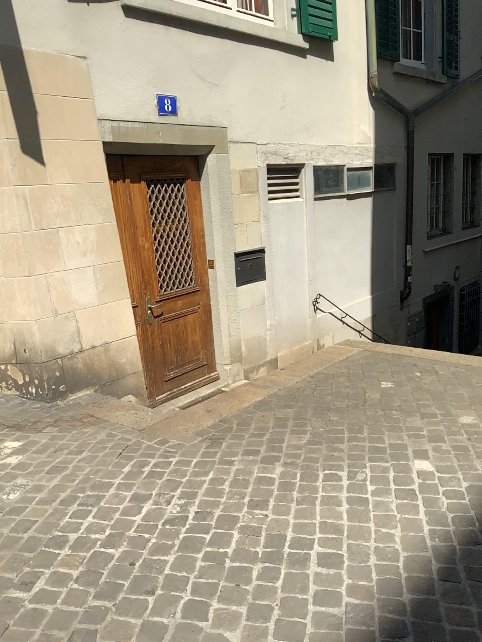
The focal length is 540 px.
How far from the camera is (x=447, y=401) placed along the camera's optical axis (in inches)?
137

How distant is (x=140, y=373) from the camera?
14.3 ft

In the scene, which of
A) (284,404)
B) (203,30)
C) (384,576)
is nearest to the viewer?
(384,576)

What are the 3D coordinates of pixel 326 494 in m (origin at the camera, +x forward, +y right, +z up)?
(2.42, 0.38, -0.79)

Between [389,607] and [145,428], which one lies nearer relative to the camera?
[389,607]

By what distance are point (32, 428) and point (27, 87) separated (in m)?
2.19

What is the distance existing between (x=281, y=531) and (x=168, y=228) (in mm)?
3346

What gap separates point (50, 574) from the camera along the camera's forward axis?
1.99 meters

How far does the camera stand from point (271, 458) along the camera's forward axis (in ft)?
9.08

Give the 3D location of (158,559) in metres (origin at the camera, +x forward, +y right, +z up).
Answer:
(2.05, -0.32, -0.92)

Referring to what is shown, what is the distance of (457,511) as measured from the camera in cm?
225

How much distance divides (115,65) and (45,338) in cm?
218

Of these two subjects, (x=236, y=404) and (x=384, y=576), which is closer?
(x=384, y=576)

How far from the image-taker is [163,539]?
2.16m

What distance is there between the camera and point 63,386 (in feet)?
12.8

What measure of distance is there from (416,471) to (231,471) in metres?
0.90

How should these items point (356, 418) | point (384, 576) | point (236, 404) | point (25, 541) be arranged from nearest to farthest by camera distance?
point (384, 576), point (25, 541), point (356, 418), point (236, 404)

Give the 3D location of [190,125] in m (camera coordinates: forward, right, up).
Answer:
(4.73, -0.45, 1.71)

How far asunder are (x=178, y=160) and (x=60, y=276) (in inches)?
68.5

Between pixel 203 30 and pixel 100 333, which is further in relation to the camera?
pixel 203 30

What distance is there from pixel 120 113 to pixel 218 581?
140 inches

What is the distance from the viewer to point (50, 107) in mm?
3764

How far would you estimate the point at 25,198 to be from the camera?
3.63 meters
